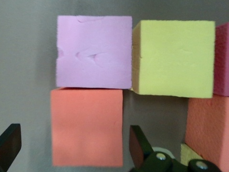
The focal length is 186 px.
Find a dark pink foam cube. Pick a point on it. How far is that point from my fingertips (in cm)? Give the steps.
Where the fingertips would meet: pixel (75, 135), depth ≈ 16.4 cm
Dark pink foam cube: pixel (227, 59), depth ≈ 14.5 cm
Ahead = object depth − fingertip depth = 14.5 − 16.4 = -1.9 cm
Right of the fingertips ≈ 12.1 cm
Down from the fingertips ≈ -6.7 cm
Straight-line distance = √(ahead² + right² + down²) = √((-1.9)² + 12.1² + (-6.7)²) = 14.0 cm
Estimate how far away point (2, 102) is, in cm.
21.4
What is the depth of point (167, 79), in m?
0.148
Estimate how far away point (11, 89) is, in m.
0.214
